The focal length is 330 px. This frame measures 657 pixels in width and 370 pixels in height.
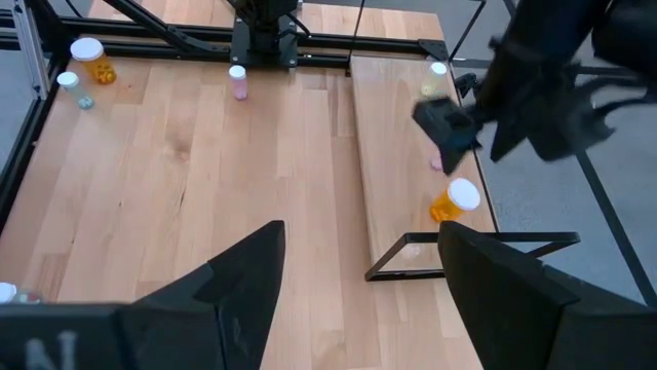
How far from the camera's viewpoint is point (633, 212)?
163.5 centimetres

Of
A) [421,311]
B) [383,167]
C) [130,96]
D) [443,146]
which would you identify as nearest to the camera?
[443,146]

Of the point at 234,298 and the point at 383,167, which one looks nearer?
the point at 234,298

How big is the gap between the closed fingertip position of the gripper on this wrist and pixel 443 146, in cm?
20.8

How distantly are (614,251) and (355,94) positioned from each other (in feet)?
5.427

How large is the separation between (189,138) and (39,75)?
26.4cm

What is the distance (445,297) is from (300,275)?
0.218 meters

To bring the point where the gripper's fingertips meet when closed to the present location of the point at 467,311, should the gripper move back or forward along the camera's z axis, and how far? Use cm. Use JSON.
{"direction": "back", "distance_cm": 2.1}

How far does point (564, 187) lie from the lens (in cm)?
164.1

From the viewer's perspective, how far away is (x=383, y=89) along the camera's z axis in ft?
1.981

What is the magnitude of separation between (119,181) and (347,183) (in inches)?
14.11

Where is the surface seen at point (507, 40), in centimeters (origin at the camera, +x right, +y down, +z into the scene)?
(15.0, -11.7, 27.3)

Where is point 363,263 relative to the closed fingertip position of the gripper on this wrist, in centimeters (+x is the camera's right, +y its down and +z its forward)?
(4.5, 10.6, 39.1)

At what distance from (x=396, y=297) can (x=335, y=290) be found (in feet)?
0.299

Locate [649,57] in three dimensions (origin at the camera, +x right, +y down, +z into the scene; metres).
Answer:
(0.209, -0.080, 0.213)

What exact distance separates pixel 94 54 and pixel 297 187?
39.2 centimetres

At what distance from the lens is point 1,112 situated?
2.113 feet

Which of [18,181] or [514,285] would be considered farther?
[18,181]

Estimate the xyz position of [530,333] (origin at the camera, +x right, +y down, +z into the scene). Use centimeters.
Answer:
(4.0, 3.0, 6.4)

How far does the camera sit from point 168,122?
0.566 m

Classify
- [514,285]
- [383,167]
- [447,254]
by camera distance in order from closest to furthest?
[514,285] < [447,254] < [383,167]

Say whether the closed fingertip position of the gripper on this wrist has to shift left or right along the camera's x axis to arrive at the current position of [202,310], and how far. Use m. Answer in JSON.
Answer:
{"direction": "left", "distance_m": 0.032}

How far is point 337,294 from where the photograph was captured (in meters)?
0.475

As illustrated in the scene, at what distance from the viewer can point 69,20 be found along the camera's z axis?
607mm

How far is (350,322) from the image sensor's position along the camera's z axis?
1.511 ft

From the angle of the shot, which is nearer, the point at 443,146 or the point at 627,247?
the point at 443,146

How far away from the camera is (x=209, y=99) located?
0.599 meters
